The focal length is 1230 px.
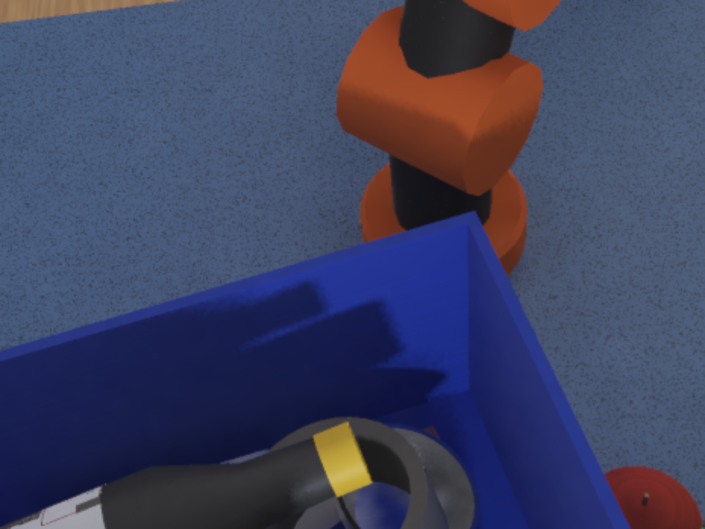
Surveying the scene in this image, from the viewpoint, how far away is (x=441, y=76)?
68.8 centimetres

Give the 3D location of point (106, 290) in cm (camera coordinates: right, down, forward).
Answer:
(-16.9, 1.8, 83.4)

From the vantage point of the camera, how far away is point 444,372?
2.420 feet

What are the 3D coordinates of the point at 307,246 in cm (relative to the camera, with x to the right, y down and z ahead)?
(-3.1, -1.3, 84.3)

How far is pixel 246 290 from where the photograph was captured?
616mm

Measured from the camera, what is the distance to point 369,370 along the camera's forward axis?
0.711 meters

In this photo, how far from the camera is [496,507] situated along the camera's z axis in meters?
0.716

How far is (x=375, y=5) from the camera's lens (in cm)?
98.2

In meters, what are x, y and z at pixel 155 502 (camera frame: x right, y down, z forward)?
(-0.087, 0.105, 0.541)

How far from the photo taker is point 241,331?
2.109 ft

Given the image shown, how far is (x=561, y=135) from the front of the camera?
0.884 meters

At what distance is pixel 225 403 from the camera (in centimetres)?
69.3
